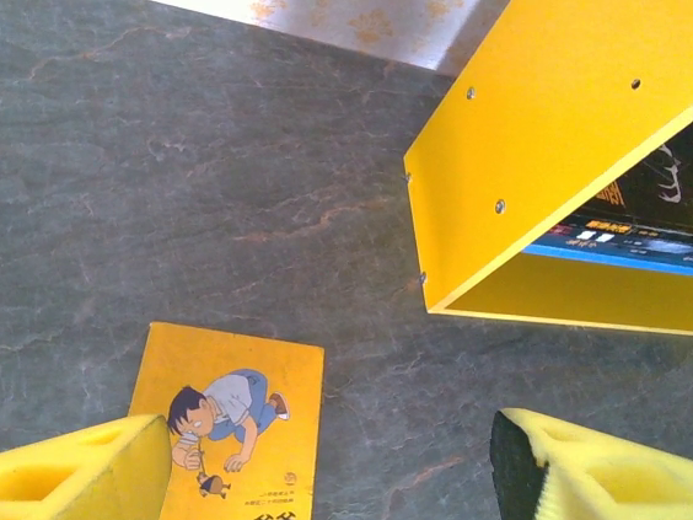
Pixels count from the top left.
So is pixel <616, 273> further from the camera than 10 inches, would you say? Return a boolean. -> true
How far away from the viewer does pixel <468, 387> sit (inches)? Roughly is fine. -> It's roughly 18 inches from the lens.
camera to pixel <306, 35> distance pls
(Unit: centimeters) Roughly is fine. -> Looks like 63 centimeters.
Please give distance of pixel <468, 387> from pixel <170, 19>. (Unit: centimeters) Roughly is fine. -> About 53 centimeters.
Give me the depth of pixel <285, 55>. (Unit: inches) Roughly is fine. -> It's roughly 24 inches from the lens.
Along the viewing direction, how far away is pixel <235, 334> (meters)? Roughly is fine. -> Approximately 0.40 meters.
